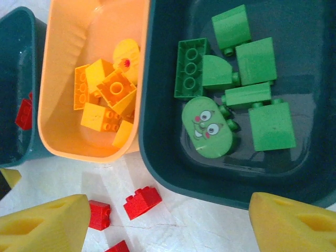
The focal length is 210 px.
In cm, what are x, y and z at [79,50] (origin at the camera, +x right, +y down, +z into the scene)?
(-13.0, -11.6, 30.9)

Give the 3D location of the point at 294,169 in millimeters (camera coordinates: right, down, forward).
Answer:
(120, 39, 189)

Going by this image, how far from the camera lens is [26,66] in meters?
0.383

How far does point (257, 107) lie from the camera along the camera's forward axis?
0.181 metres

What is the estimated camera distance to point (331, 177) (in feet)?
0.483

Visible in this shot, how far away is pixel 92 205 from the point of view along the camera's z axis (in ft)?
0.935

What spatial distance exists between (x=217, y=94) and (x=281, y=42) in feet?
0.261

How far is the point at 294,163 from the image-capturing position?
0.190 metres

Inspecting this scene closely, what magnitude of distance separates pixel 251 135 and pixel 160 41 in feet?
0.438

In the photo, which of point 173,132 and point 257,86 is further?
point 173,132

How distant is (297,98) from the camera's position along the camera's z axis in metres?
0.194

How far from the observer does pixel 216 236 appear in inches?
8.69

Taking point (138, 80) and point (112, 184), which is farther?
point (112, 184)

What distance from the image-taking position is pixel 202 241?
0.745 ft

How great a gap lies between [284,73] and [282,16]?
5.9cm

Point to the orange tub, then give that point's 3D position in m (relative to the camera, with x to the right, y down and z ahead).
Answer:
(57,68), at (-0.151, -0.082, 0.287)

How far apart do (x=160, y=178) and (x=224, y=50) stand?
14.4 cm

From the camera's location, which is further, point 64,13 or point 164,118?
point 64,13
